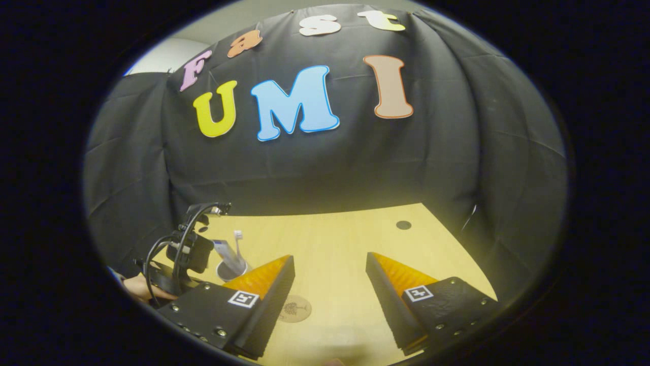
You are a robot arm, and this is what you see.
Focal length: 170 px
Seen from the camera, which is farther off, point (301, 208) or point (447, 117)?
Point (301, 208)
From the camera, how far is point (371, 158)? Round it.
Around 23 inches
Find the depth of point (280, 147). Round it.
Around 25 inches
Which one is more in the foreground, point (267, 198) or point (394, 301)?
Point (394, 301)
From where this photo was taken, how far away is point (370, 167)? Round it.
Around 24 inches
